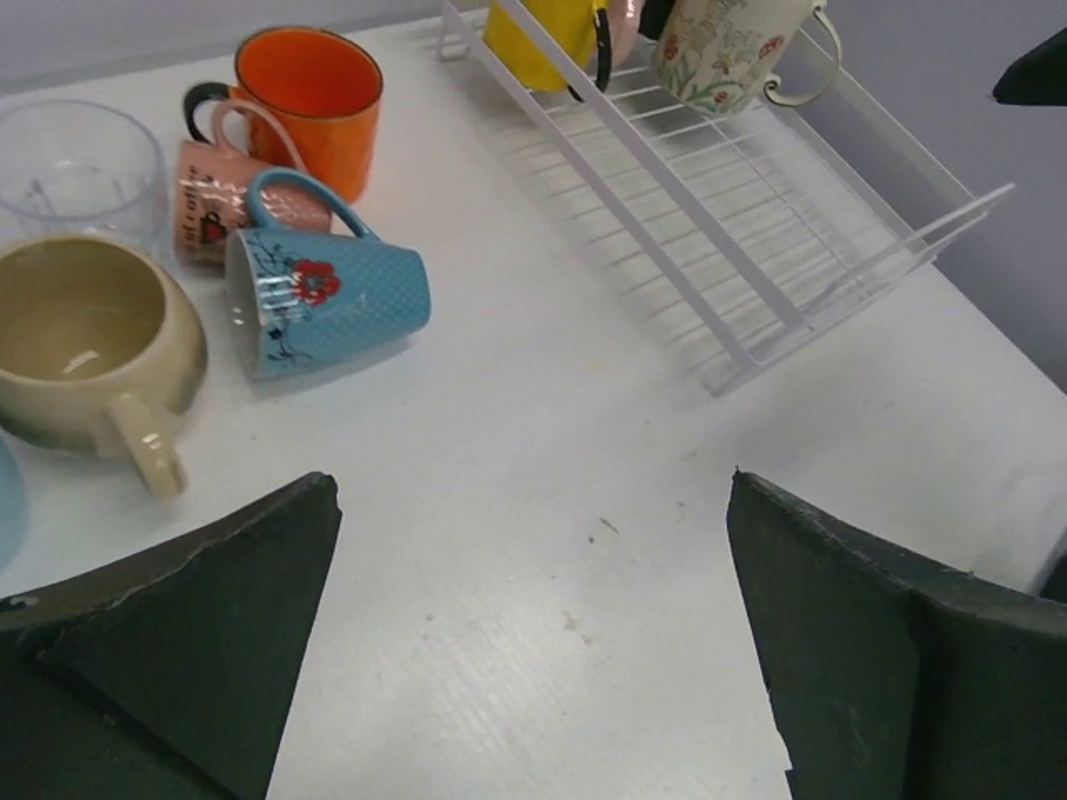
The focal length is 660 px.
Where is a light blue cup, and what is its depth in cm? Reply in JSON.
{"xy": [312, 299], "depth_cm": 34.5}
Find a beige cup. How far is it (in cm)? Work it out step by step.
Position in the image: (102, 334)
Edges: (103, 240), (103, 457)
Size in pixels = 457 - 240 = 217 px
True size ≈ 10.4 cm
Depth = focal length × true size / size in pixels = 660 × 10.4 / 217 = 31.6 cm
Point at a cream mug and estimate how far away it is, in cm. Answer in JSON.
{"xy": [717, 54], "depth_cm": 53.8}
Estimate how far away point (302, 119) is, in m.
0.388
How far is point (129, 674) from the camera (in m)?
0.074
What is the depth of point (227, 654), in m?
0.098
